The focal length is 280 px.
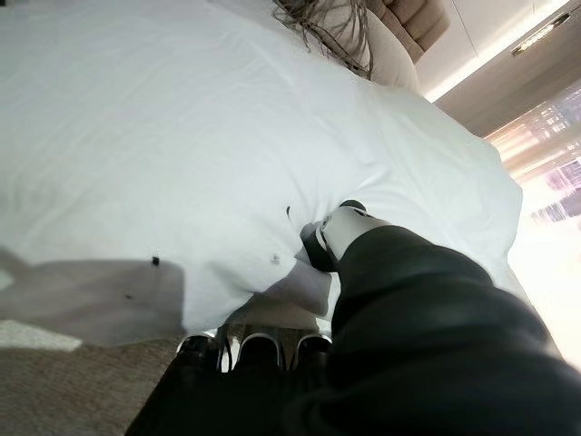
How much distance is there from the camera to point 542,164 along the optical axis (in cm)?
203.0

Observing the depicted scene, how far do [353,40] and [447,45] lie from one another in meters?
1.357

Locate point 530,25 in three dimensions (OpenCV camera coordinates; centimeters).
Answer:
(162.3, -129.0, 183.4)

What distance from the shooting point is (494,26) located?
6.069 ft

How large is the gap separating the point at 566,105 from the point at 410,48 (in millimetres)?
1204

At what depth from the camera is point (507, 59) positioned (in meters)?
1.993

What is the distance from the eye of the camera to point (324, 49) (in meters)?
0.969

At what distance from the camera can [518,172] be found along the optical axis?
218.4cm

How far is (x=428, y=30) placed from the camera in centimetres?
158.8

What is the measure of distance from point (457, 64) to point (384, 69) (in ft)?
4.385

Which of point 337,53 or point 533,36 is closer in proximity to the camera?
point 337,53

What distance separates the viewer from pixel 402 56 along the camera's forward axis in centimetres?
136.0

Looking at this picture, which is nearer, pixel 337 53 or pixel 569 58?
pixel 337 53

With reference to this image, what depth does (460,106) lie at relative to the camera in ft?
7.633

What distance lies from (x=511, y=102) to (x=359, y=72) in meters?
1.787

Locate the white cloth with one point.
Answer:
(136, 136)

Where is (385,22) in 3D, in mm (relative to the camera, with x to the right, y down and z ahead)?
(507, -1009, 1423)
